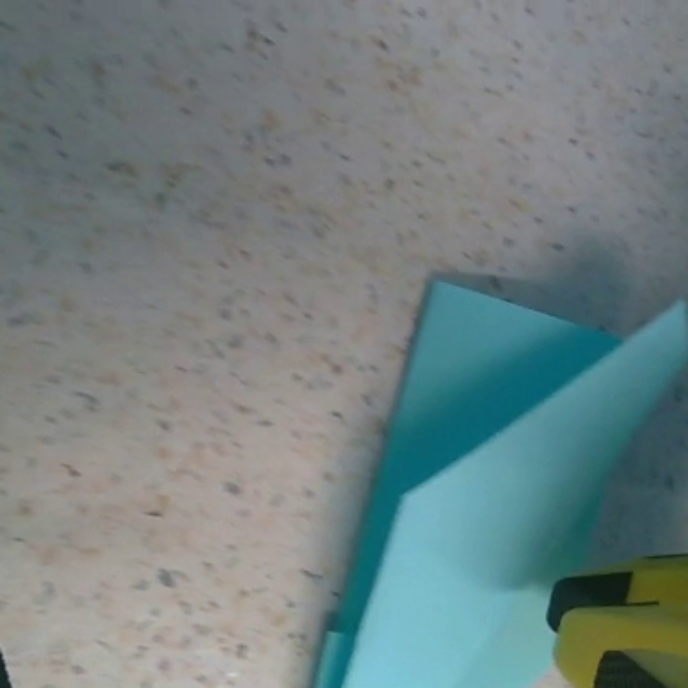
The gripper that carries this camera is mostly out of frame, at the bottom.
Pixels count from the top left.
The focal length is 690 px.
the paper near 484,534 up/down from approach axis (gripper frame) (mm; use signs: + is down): 36
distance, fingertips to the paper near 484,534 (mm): 103
